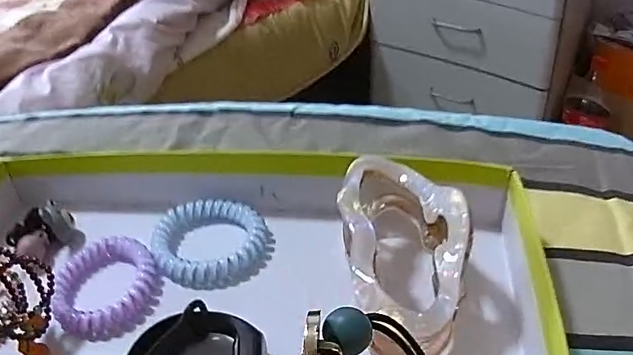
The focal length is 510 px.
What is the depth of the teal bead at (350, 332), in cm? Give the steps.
Physical size: about 1.4 cm
Edges: (327, 314), (368, 346)
Size in pixels = sqrt((368 - 327)^2 + (346 - 314)^2) = 52 px
Distance = focal length * physical size / size in pixels = 510 * 1.4 / 52 = 13.7 cm
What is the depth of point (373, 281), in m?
0.17
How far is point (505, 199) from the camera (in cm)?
22.4
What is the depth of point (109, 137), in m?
0.32
